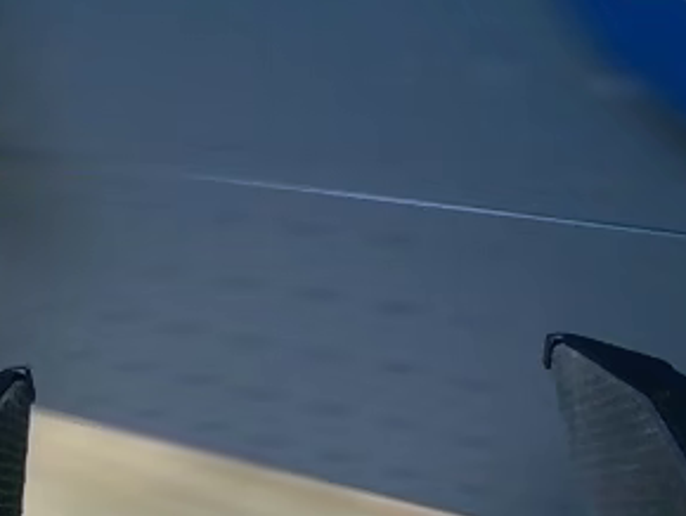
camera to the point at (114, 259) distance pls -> Around 31.1 cm
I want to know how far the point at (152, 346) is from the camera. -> Around 33.3 cm
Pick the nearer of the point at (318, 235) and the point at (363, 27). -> The point at (363, 27)
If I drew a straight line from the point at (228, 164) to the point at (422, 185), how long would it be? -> Around 5.7 cm
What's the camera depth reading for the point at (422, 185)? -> Around 25.6 cm
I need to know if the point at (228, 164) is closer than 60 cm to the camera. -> Yes
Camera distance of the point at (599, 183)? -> Around 24.0 cm
